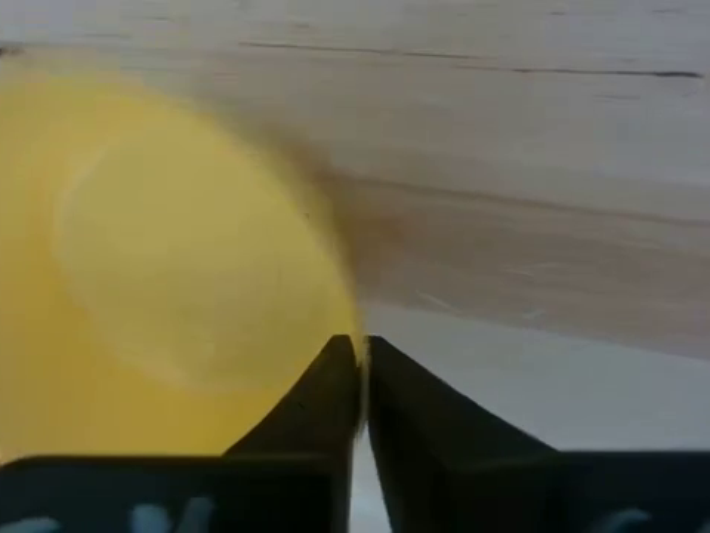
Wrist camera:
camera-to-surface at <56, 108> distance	11 centimetres.
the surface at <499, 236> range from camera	13 centimetres.
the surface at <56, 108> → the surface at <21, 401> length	9 centimetres.
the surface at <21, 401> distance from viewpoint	13 centimetres.
